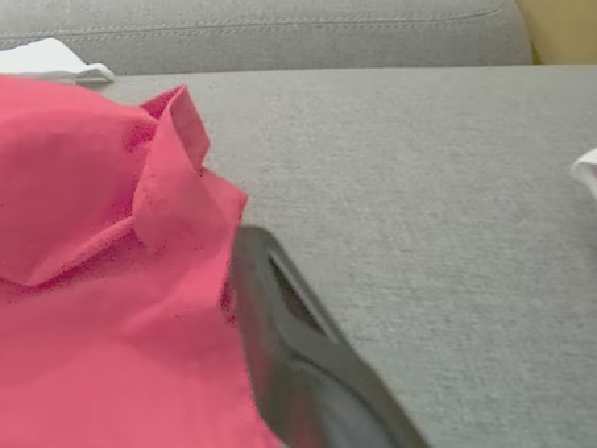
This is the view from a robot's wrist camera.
Input: From the spot at <46, 308>, how far is the spot at <206, 200> (cm)?
Output: Approx. 6.1 cm
Input: Distance of the spot at <538, 406> from the lens (cm)?
Output: Approx. 20.9 cm
Input: distance from camera to the spot at <46, 308> (cm)?
Output: Approx. 19.3 cm
Input: Report the point-to-point distance between the spot at <100, 291> and the spot at <500, 141>. Report lengths in cm.
Output: Approx. 20.6 cm
